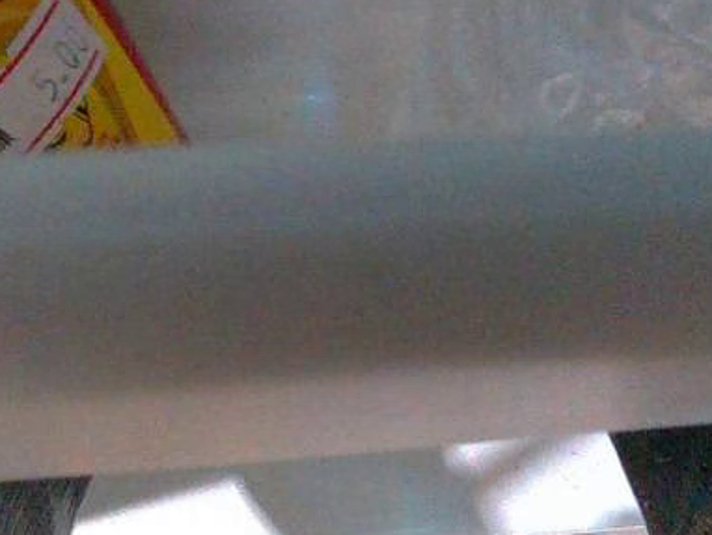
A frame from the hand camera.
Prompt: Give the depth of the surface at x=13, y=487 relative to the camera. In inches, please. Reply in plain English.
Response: Somewhere near 2.6 inches.

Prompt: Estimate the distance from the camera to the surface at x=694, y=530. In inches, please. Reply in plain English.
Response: About 2.9 inches from the camera.

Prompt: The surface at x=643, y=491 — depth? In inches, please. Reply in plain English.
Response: Around 3.3 inches.

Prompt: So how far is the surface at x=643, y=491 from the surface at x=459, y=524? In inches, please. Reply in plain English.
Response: roughly 1.8 inches

